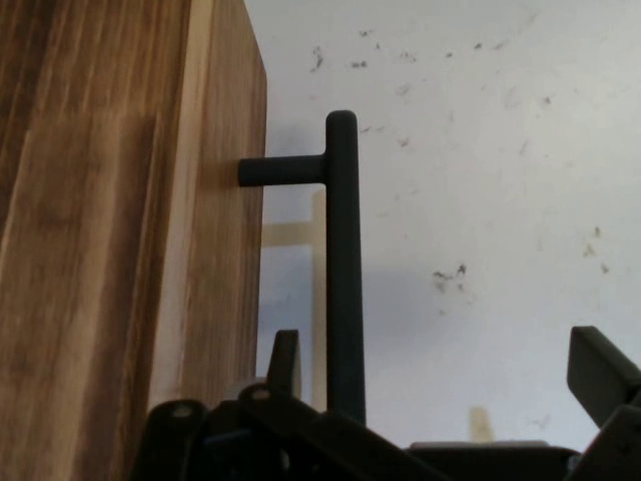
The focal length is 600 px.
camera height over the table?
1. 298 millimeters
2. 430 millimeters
1. 298 millimeters
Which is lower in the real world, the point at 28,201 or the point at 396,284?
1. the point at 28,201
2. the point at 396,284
2. the point at 396,284
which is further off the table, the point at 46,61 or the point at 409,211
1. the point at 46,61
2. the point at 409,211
1. the point at 46,61
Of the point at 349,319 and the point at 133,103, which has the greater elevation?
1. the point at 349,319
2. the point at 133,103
2. the point at 133,103
